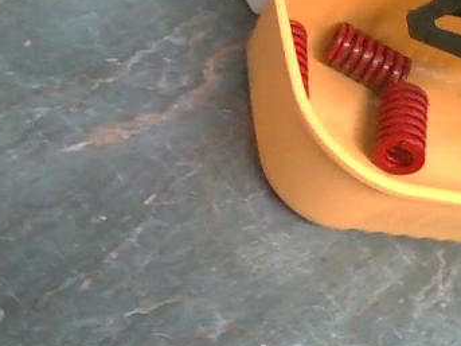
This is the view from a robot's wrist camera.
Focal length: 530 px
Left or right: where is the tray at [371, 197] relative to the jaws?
Right
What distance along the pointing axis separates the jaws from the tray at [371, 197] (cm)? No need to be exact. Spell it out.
Twelve centimetres
